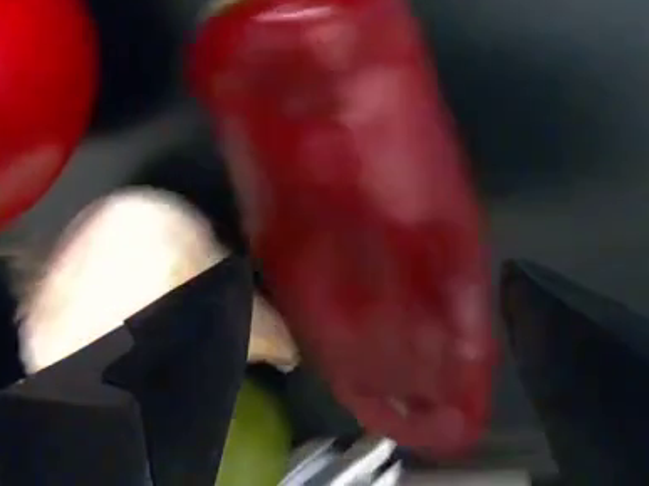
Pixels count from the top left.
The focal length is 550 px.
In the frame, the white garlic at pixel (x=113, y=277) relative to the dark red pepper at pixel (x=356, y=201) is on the left.
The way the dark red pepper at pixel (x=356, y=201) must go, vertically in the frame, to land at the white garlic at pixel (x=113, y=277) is down.
